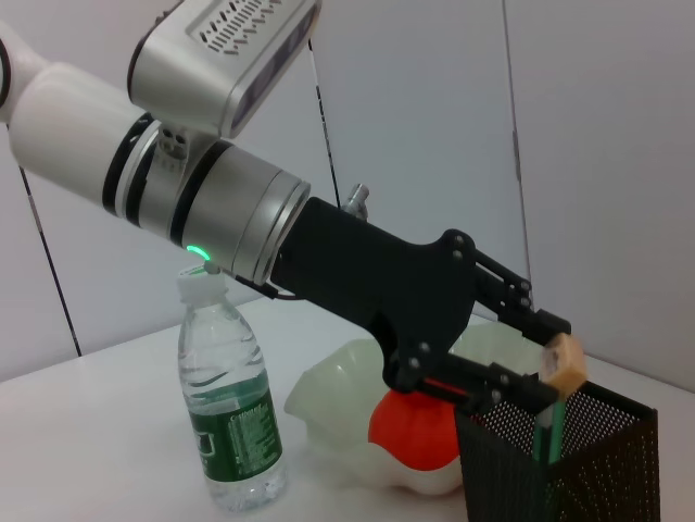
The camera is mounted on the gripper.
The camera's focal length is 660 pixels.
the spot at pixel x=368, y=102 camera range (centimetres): 83.3
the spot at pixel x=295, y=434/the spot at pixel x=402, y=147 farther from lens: spot at pixel x=402, y=147
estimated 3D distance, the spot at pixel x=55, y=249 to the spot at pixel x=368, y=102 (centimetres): 43.2
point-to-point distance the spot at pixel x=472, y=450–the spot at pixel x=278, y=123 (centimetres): 67.2
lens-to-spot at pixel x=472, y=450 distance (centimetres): 34.1
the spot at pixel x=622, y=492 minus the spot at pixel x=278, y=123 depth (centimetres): -60.7
